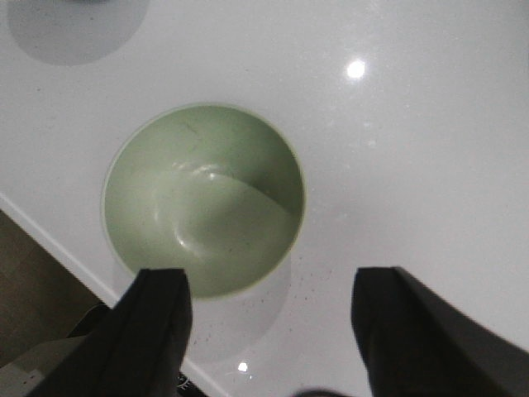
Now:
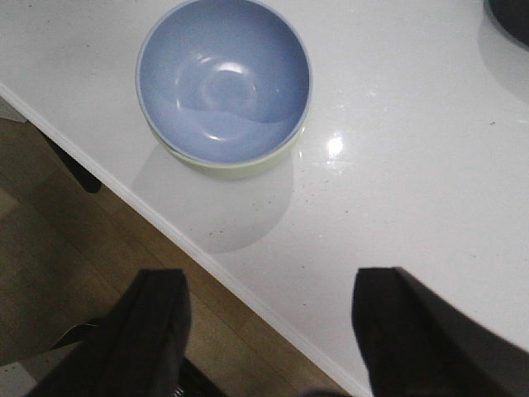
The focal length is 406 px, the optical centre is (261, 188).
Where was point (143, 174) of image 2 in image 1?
[118, 264]
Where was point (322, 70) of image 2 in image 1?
[325, 112]
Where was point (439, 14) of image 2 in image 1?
[478, 19]
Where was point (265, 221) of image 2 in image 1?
[259, 322]
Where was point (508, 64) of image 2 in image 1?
out of view
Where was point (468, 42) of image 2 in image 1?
[513, 62]
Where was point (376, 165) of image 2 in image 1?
[389, 245]
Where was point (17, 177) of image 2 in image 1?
hidden
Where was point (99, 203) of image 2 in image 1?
hidden
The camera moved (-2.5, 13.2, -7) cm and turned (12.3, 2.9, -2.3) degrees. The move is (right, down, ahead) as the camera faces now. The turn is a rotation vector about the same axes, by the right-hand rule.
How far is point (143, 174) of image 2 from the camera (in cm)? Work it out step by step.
Same point in image 1: (118, 264)
Lens distortion: small
Without the rotation = (118, 264) rotated by (-12.3, -2.9, 2.3) degrees = (79, 355)
Shift in y = 355 − 174 = 181 px
Pixels from centre = 355 − 188 = 167 px
Depth = (focal length × move down − pixels from centre × move ahead) / shift = (406 × 13.2 − 167 × (-7)) / 181 = (5359.2 − (-1169)) / 181 = 6528.2 / 181 = 36.1 cm
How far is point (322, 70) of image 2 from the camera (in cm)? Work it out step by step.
Same point in image 1: (325, 112)
Lens distortion: small
Without the rotation = (325, 112) rotated by (-12.3, -2.9, 2.3) degrees = (304, 202)
Shift in y = 202 − 70 = 132 px
Pixels from centre = 202 − 188 = 14 px
Depth = (focal length × move down − pixels from centre × move ahead) / shift = (406 × 13.2 − 14 × (-7)) / 132 = (5359.2 − (-98)) / 132 = 5457.2 / 132 = 41.3 cm
